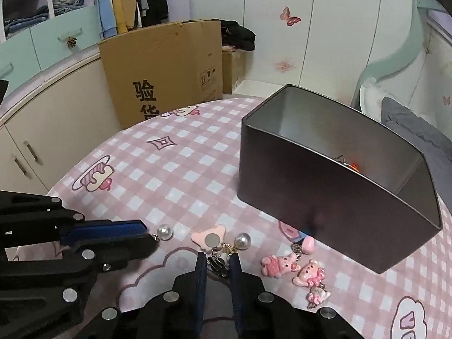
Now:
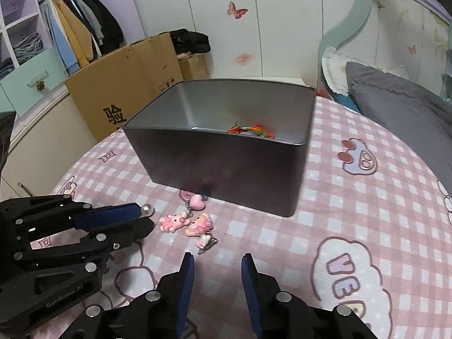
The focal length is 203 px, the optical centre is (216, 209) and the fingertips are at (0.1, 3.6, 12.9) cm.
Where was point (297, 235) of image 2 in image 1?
[385, 292]
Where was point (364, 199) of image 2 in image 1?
[425, 262]
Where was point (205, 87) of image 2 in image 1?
[307, 99]
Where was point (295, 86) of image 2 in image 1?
[400, 138]
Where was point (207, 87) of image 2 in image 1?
[309, 100]
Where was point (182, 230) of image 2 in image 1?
[289, 277]
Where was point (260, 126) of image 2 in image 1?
[356, 165]
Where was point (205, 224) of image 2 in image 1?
[319, 275]
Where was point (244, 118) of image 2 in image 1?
[337, 149]
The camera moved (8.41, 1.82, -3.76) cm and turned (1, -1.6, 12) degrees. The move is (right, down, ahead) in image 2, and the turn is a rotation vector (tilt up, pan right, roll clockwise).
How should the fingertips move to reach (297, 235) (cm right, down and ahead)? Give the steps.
Match in image 1: (385, 292)
Lens distortion: too large to triangulate
Estimated depth ~ 13.5 cm
Right of the camera ~ 5.7 cm
Down from the camera ~ 1.9 cm
Offset = (right, down, depth) - fingertips = (5.7, 1.9, 13.5) - (0.1, 3.6, 12.9) = (5.6, -1.7, 0.6) cm
Between the fingers? no
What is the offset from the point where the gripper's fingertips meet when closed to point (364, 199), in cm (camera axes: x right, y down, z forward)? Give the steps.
Match in image 1: (425, 262)
Lens distortion: too large to triangulate
Estimated depth ~ 13.9 cm
Right of the camera ~ 12.7 cm
Down from the camera ~ -0.8 cm
Offset = (right, down, depth) - fingertips = (12.7, -0.8, 13.9) - (0.1, 3.6, 12.9) = (12.6, -4.4, 1.0) cm
Between the fingers? no
